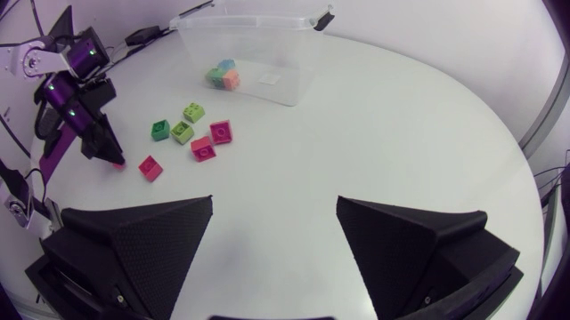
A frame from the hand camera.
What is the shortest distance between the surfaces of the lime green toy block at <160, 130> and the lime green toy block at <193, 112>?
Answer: roughly 0.036 meters
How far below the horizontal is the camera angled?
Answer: roughly 56 degrees
